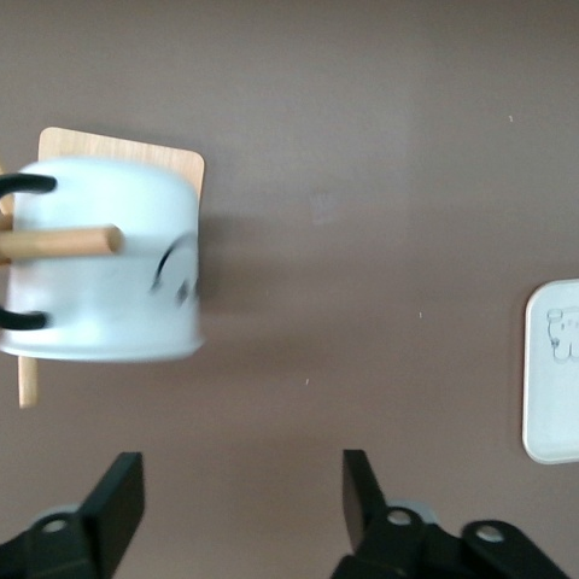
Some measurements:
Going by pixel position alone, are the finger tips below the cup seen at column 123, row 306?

yes

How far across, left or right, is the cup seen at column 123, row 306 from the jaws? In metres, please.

0.056 m left

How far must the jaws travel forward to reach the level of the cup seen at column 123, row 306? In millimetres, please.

about 45 mm

